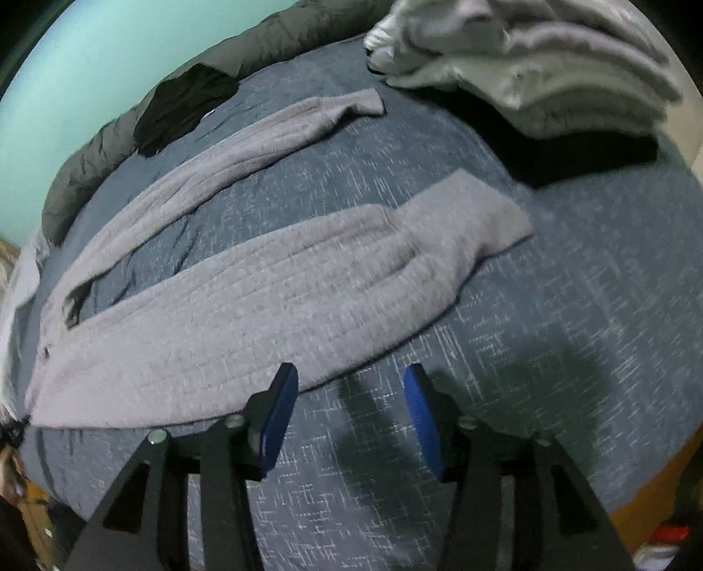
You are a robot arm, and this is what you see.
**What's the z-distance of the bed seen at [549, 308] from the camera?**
~12.9 cm

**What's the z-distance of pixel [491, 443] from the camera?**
~6.4 cm

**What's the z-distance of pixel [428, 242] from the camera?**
~16.8 cm

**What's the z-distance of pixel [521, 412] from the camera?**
~11.2 cm

